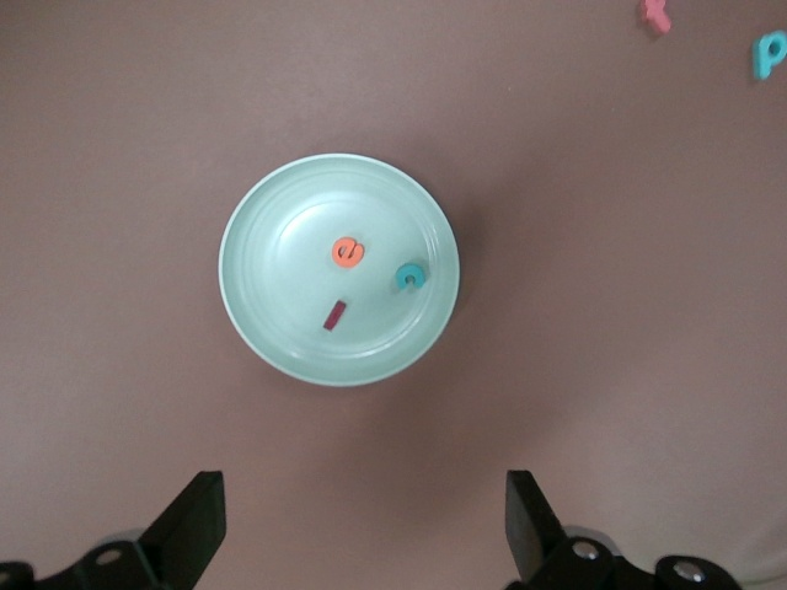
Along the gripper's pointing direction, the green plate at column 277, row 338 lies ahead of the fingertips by 25.4 centimetres.
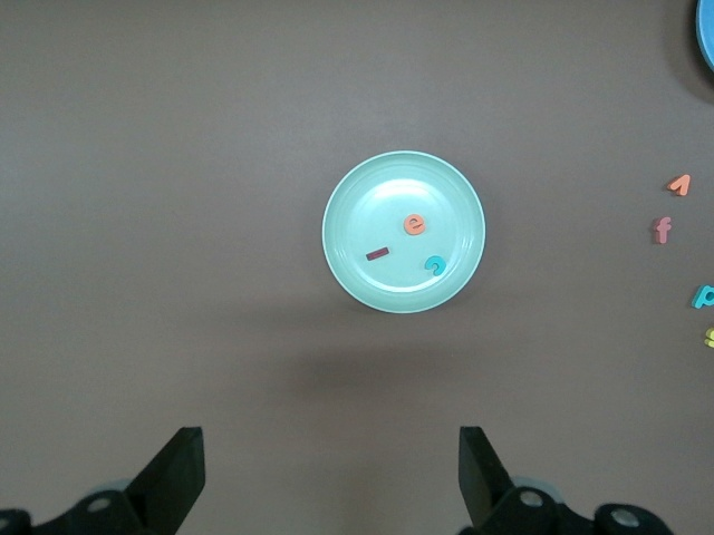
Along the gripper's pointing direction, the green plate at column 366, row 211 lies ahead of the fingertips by 38.6 centimetres.
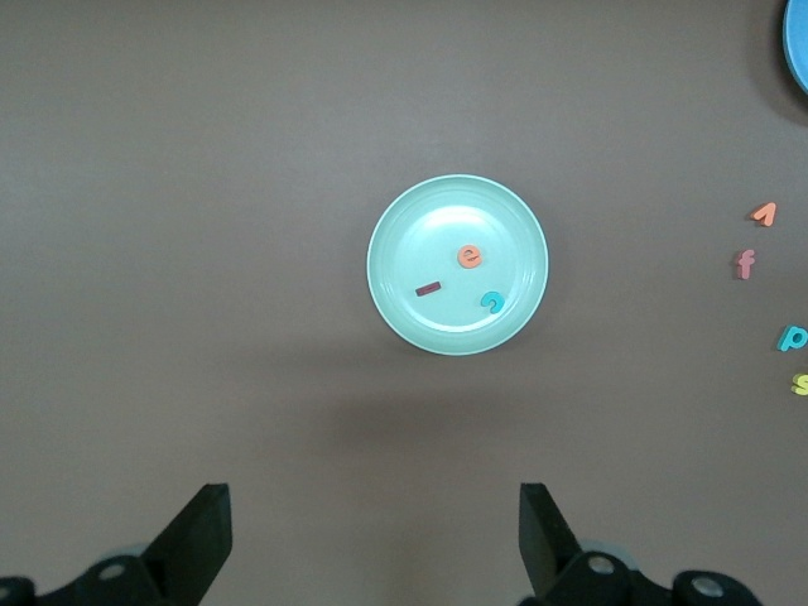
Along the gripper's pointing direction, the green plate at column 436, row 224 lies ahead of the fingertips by 39.4 centimetres.
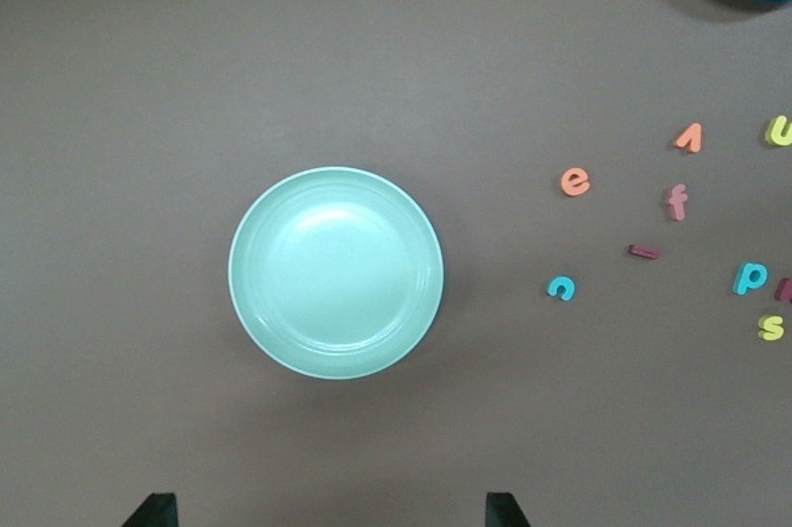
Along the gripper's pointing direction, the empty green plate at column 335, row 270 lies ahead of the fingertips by 34.1 centimetres.
